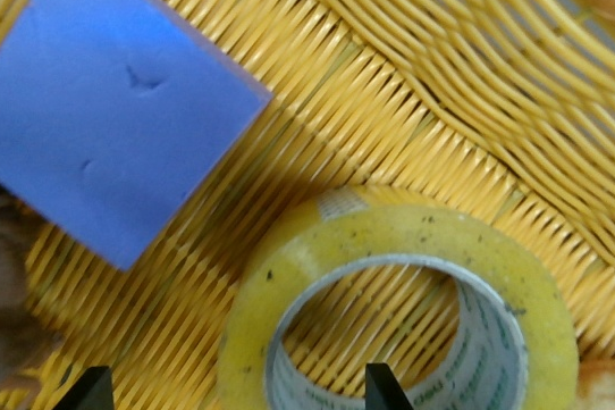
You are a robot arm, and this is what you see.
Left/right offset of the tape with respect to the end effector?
Something like 8.6 centimetres to the right.
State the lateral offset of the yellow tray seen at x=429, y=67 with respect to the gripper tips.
6.4 centimetres to the right.
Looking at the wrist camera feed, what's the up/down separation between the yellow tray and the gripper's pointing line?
A correction of 10.9 centimetres up.
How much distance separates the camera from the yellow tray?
Around 14.7 centimetres.
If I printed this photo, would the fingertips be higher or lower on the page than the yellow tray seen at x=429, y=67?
In the photo, the fingertips appear lower than the yellow tray seen at x=429, y=67.
